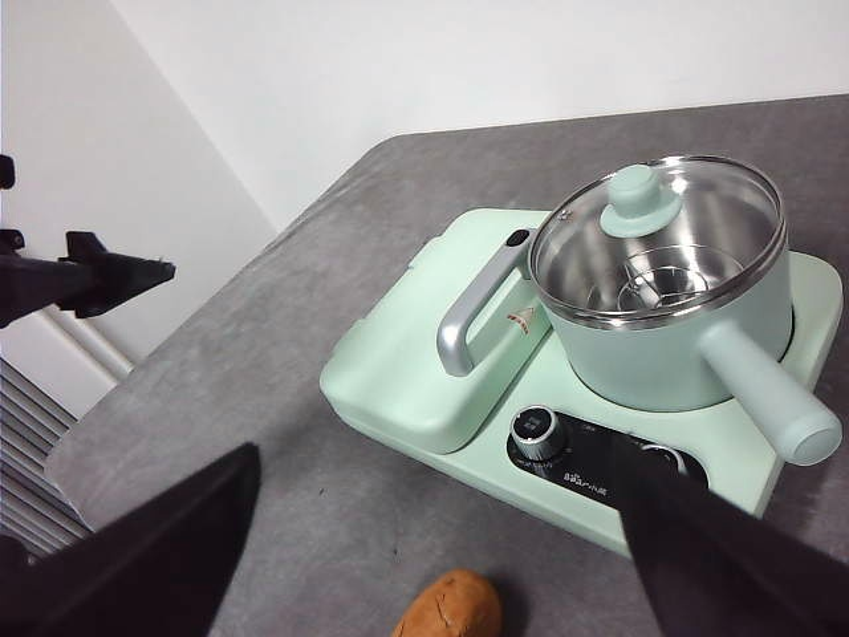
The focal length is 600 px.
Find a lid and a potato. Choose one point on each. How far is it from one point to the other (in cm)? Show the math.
Lid: pixel (665, 239), depth ≈ 38.0 cm
Potato: pixel (460, 604), depth ≈ 37.1 cm
Difference across the image ≈ 26.1 cm
Depth difference = 38.0 - 37.1 = 0.9 cm
Distance = √(difference across the image² + depth difference²) = √(26.1² + 0.9²) = 26.1 cm
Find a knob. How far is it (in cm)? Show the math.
Location: (537, 431)
Edge pixels: (523, 408), (551, 455)
Span in pixels = √((551 - 523)² + (455 - 408)²) = 55 px
Physical span ≈ 3.7 cm
Depth = focal length · physical span / span in pixels = 600 · 3.7 / 55 = 40.4 cm
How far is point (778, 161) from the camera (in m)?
0.612
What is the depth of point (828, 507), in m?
0.363
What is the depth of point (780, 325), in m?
0.369
